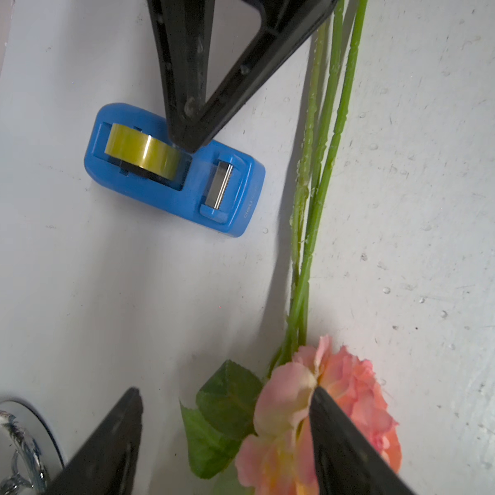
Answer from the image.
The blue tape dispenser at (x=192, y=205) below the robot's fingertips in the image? No.
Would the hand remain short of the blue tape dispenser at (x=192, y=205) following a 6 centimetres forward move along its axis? Yes.
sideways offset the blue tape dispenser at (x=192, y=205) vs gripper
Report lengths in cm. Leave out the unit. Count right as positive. -2.0
